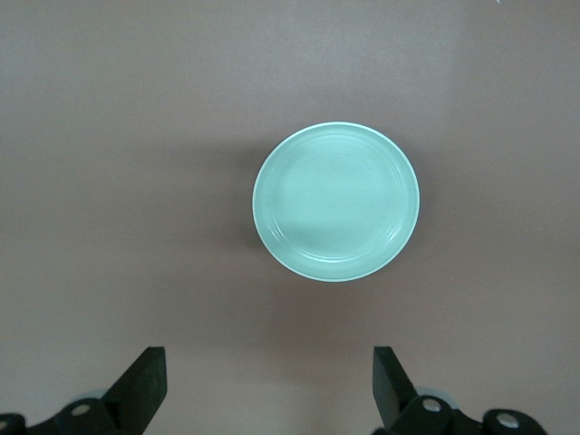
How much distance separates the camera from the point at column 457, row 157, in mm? 417
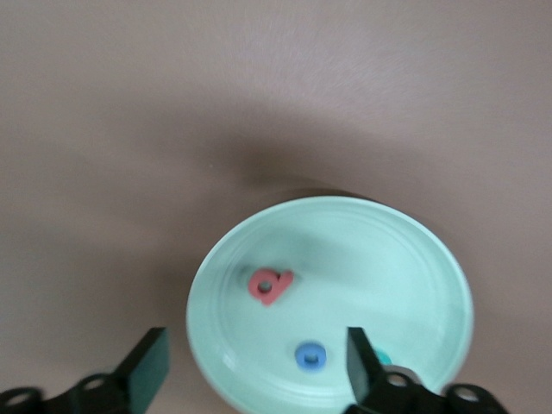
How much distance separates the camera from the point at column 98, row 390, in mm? 103
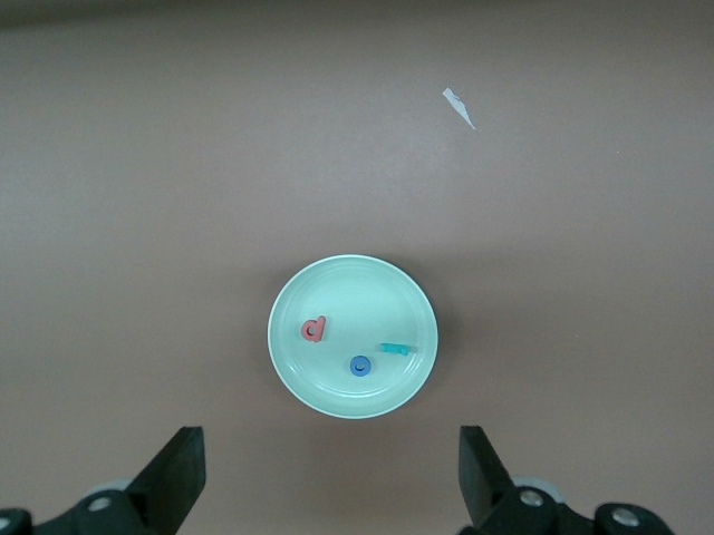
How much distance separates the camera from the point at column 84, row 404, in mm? 563
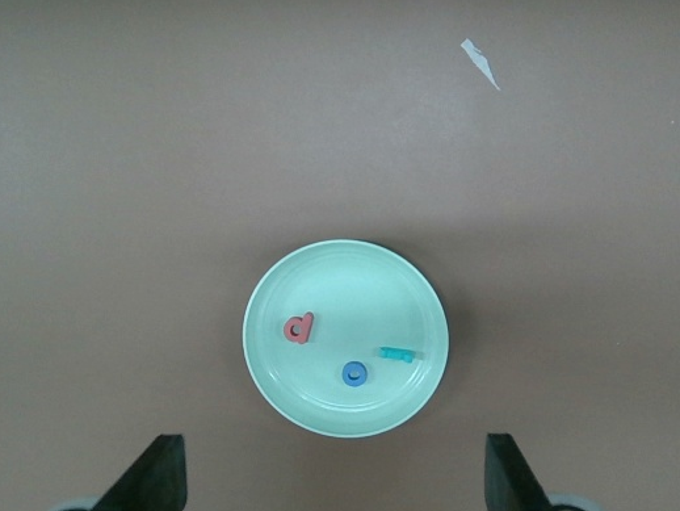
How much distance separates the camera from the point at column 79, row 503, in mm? 581
